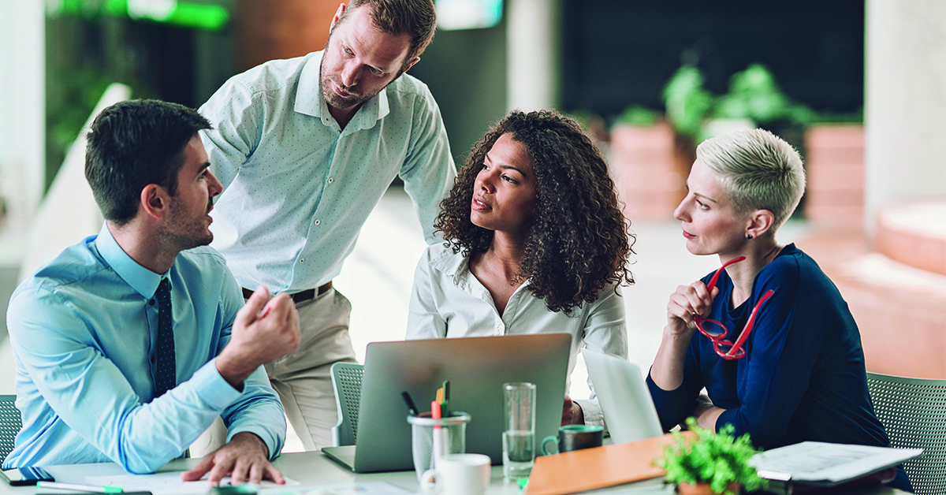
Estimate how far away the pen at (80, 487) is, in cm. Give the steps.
Opposite edges: (36, 484), (122, 490)
Real size across the line of sight ≈ 13.4 cm
Size in the image = √((122 − 36)² + (490 − 484)²) = 86 px
Focal length ≈ 1850 px
Distance = focal length × real size / size in the image = 1850 × 13.4 / 86 = 288.3 cm
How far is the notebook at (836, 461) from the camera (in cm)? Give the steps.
Opposite edges: (749, 464), (922, 450)
Real size across the line of sight ≈ 27.5 cm
Size in the image = √((922 − 749)² + (464 − 450)²) = 174 px
Distance = focal length × real size / size in the image = 1850 × 27.5 / 174 = 292.4 cm
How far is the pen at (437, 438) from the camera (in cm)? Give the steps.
Opposite edges: (431, 401), (434, 466)
Real size across the line of sight ≈ 10.2 cm
Size in the image = √((434 − 431)² + (466 − 401)²) = 65 px
Distance = focal length × real size / size in the image = 1850 × 10.2 / 65 = 290.3 cm
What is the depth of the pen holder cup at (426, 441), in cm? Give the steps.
Opposite edges: (419, 413), (419, 481)
Real size across the line of sight ≈ 10.7 cm
Size in the image = 481 − 413 = 68 px
Distance = focal length × real size / size in the image = 1850 × 10.7 / 68 = 291.1 cm
